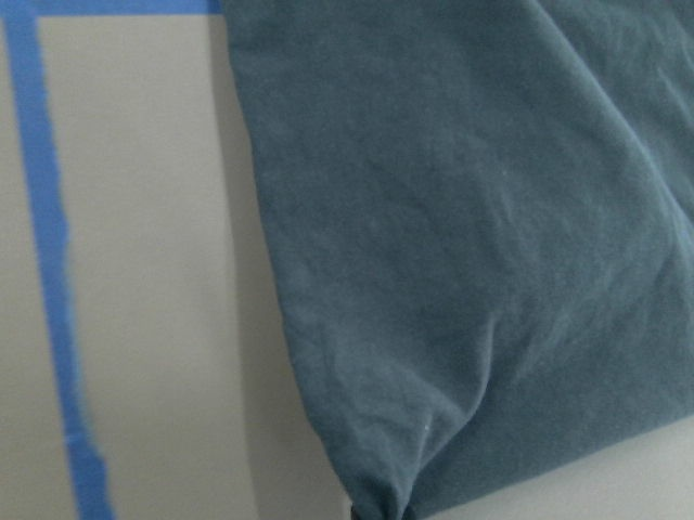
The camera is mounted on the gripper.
(1) Work out how far the spot at pixel <297, 434> is from the camera's viewpoint. Measure in inches.
Solution: 7
(2) How far from the camera would you say the spot at pixel <439, 132> is? Measure in inches.
Solution: 7
(3) The spot at pixel <106, 393> vs the spot at pixel <675, 427>: is the first one farther from the camera?
Solution: no
(4) How far into the scene is the spot at pixel <28, 40>, counting from the camera? Measure in inches.
Solution: 6
(5) What's the z-distance of the spot at pixel <301, 416> from the camera? Measure in inches.
Solution: 7
(6) How far is it from the spot at pixel <675, 427> over to the spot at pixel <297, 434>? Measure in inches.
Solution: 6
(7) From where this photo was taken, how far away is the spot at pixel <501, 486>? Measure in inches.
Solution: 7
